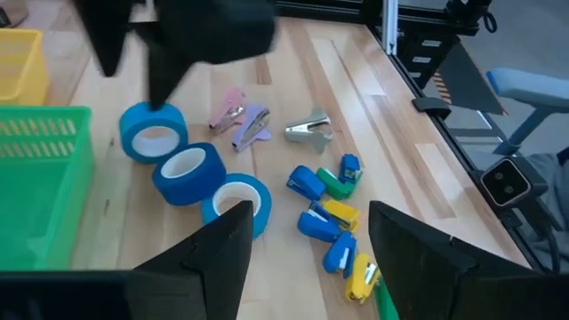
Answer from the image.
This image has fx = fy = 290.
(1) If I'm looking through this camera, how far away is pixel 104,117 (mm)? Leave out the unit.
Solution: 321
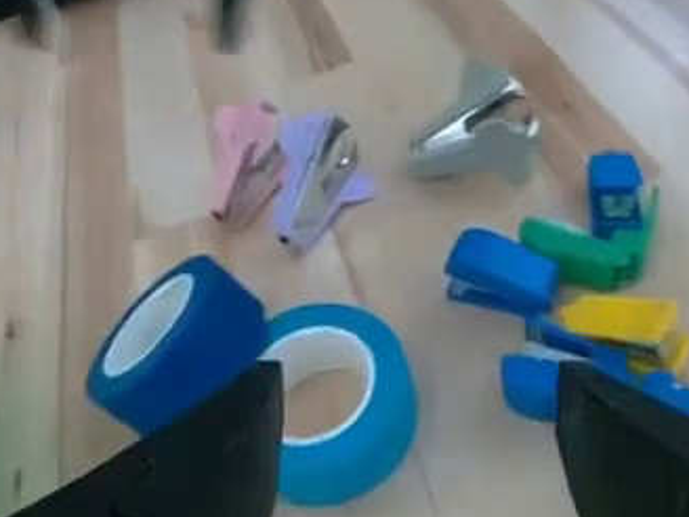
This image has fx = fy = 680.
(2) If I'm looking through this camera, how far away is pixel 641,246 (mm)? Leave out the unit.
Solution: 230
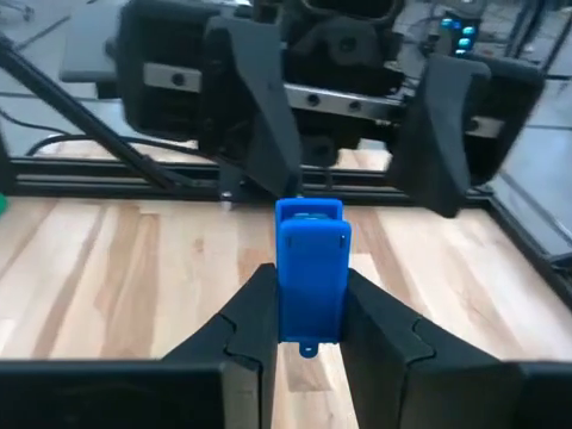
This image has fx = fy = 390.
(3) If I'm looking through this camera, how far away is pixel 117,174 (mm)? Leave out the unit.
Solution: 562
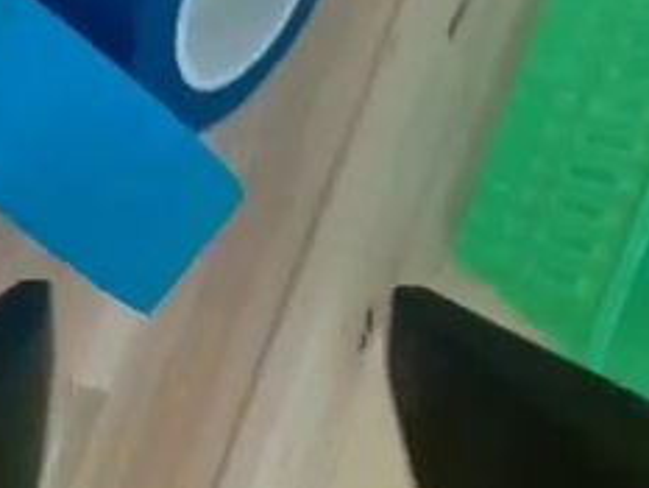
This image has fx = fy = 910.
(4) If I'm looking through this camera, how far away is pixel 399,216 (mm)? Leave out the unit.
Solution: 222
